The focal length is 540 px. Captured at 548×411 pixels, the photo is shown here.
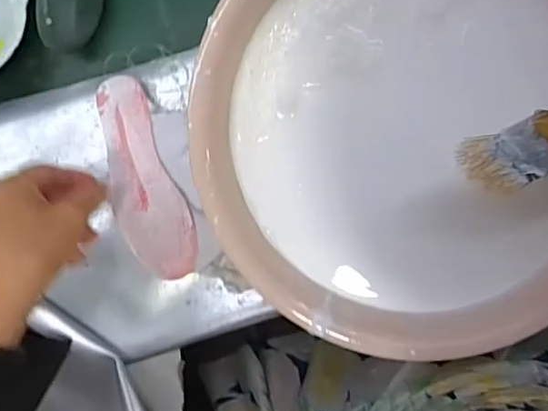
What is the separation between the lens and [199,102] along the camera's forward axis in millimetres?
361

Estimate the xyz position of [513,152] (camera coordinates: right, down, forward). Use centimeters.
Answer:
(13.5, -3.0, 28.7)

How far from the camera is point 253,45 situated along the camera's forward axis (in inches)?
15.34

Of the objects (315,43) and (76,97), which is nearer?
(315,43)

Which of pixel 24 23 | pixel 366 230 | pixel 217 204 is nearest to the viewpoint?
pixel 217 204

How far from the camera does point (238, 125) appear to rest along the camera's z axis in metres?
0.392

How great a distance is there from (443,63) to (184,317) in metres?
0.311

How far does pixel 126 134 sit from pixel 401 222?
25.3 cm

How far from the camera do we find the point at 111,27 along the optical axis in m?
0.520

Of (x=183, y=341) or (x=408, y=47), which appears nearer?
(x=408, y=47)

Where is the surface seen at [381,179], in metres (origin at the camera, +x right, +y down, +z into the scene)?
(0.083, -0.021, 0.406)

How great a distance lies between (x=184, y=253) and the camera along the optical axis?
0.488 m

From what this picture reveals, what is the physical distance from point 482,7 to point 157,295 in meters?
0.361

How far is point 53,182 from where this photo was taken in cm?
41.4

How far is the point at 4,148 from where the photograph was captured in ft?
1.686

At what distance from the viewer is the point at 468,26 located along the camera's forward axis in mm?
367

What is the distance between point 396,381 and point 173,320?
0.215 m

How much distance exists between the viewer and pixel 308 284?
392 millimetres

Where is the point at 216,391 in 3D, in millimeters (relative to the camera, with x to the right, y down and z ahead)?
(-58, 195, 604)

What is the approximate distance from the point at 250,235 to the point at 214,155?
0.202 feet

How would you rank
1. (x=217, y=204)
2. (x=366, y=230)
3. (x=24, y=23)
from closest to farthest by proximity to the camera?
(x=217, y=204) → (x=366, y=230) → (x=24, y=23)

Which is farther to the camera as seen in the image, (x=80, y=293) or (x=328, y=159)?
(x=80, y=293)

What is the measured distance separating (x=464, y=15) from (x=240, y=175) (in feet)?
0.658
